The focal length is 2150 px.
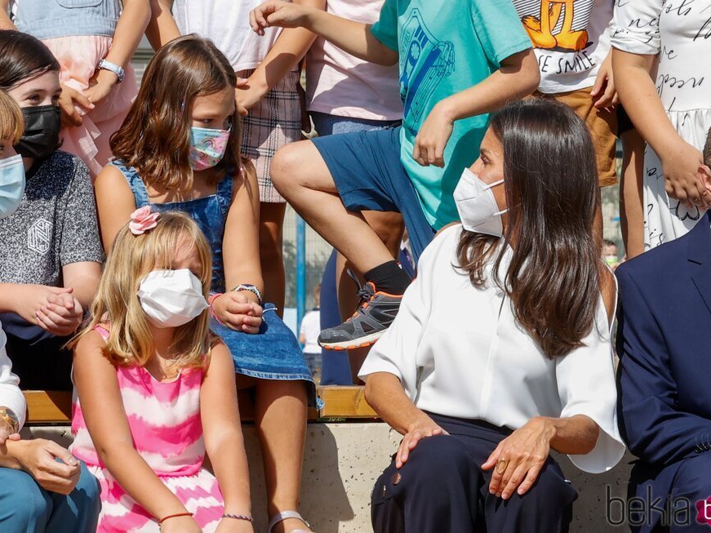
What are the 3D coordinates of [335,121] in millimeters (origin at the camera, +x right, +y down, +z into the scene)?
(-84, -621, 9187)

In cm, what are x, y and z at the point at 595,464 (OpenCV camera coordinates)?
(69, 57, 622)

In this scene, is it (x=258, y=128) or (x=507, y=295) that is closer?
(x=507, y=295)

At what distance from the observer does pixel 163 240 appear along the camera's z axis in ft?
21.7

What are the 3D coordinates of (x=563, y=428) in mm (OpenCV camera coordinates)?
(570, 442, 5885)

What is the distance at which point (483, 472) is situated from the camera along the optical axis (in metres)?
5.86

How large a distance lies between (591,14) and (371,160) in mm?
1382

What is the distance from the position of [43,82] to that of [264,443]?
1.51 m

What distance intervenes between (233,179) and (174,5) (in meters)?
2.22

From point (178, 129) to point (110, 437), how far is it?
1.80m

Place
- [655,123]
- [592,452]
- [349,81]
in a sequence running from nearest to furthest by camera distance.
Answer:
[592,452]
[655,123]
[349,81]

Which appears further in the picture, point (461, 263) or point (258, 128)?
point (258, 128)

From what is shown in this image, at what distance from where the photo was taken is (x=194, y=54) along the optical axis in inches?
309

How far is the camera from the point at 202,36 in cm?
940

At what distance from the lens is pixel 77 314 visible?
6.78 m

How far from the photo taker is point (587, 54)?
29.2ft

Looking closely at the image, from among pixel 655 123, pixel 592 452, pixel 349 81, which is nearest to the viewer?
pixel 592 452

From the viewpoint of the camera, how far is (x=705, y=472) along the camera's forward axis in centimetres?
564

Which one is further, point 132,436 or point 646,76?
point 646,76

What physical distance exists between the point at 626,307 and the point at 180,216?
1.44 meters

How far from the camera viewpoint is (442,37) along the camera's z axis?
7.88 m

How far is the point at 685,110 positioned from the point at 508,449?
7.65ft

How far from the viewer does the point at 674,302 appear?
245 inches
